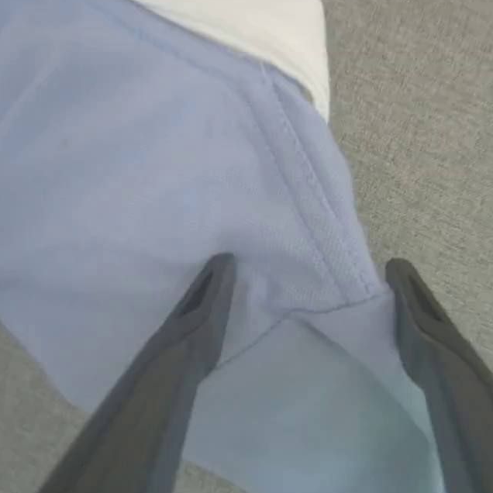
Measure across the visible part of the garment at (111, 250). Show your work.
Actual span ≈ 12.4 cm
Edges: (52, 380), (208, 41)
Apparent span = √((208 - 52)² + (380 - 41)²) = 373 px
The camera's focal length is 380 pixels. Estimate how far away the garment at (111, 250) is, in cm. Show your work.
Distance = focal length × actual span / apparent span = 380 × 12.4 / 373 = 12.6 cm
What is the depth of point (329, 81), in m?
0.131
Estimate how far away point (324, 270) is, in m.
0.115
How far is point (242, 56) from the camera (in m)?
0.120
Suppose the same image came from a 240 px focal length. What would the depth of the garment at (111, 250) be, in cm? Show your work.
Distance = focal length × actual span / apparent span = 240 × 12.4 / 373 = 8.0 cm
